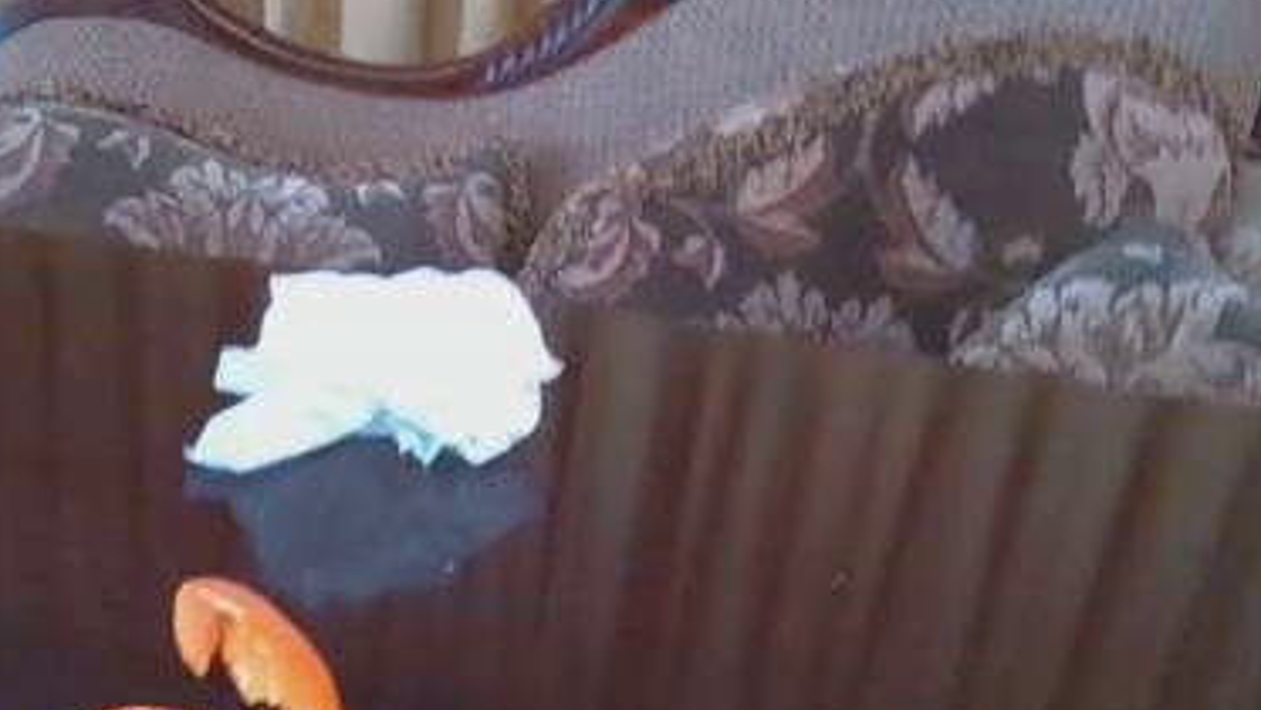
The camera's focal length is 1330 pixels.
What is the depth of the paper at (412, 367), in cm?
42.8
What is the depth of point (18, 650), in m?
0.312
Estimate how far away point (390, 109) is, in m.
1.696
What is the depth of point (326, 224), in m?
1.541
